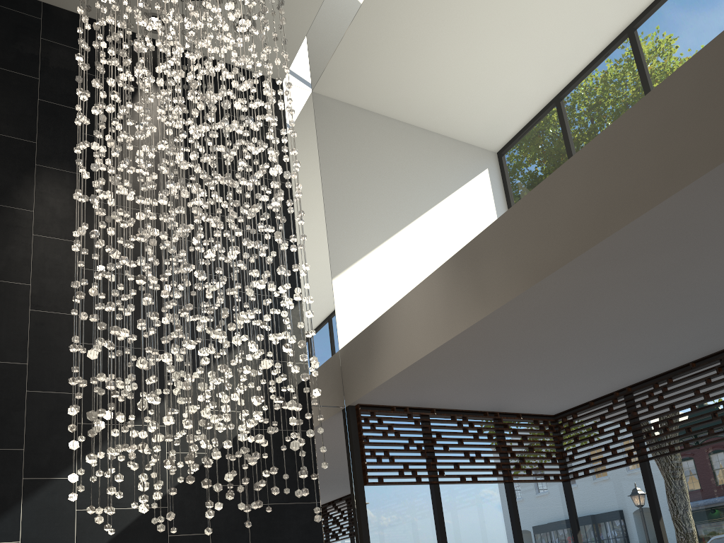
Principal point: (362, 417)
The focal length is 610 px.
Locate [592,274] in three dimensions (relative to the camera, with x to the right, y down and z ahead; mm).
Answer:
(1180, -734, 3125)

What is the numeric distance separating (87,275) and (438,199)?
11.6 ft

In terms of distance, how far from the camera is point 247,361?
4.63 metres

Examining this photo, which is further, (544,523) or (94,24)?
(544,523)

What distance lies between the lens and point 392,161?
19.8 feet

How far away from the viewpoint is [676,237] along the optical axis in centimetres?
285

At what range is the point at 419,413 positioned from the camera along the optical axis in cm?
515

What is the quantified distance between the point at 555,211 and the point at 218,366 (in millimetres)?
2010

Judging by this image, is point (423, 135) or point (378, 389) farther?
point (423, 135)

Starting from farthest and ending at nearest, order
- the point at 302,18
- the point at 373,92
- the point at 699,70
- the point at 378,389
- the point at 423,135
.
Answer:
the point at 423,135
the point at 373,92
the point at 302,18
the point at 378,389
the point at 699,70

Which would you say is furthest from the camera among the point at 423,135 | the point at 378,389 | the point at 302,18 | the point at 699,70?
the point at 423,135

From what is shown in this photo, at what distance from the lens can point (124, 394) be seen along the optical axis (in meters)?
2.75

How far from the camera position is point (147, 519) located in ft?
13.0

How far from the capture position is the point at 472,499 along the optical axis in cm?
530

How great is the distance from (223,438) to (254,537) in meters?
0.74

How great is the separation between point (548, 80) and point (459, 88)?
0.88m

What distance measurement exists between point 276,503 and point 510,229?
244 cm

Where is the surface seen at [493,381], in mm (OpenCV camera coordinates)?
(1010, -281, 4693)

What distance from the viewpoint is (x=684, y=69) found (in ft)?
8.15

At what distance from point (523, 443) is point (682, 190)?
11.1ft

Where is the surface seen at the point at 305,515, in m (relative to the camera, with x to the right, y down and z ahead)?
(-0.42, 0.72, 4.50)

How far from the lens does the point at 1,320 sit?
3.87 metres

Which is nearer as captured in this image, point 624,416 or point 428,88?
point 624,416
